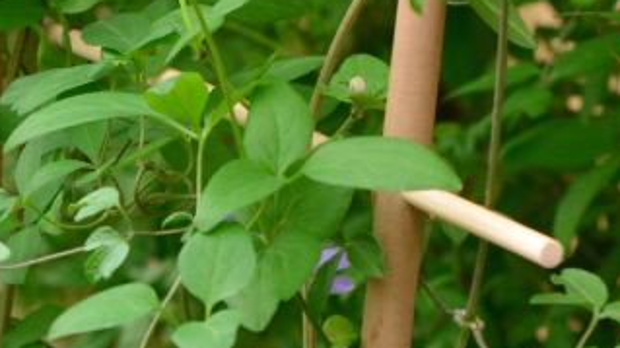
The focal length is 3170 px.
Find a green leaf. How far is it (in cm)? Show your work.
Pixel: (86, 115)
Endpoints: (10, 133), (191, 133)
Size in the image = 191 - 10 = 181 px
Physical size ~ 5.5 cm
Depth = focal length * physical size / size in the image = 3170 * 5.5 / 181 = 96.3 cm
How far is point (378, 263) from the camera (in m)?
1.011
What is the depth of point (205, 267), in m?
0.942
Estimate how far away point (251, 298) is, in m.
0.959
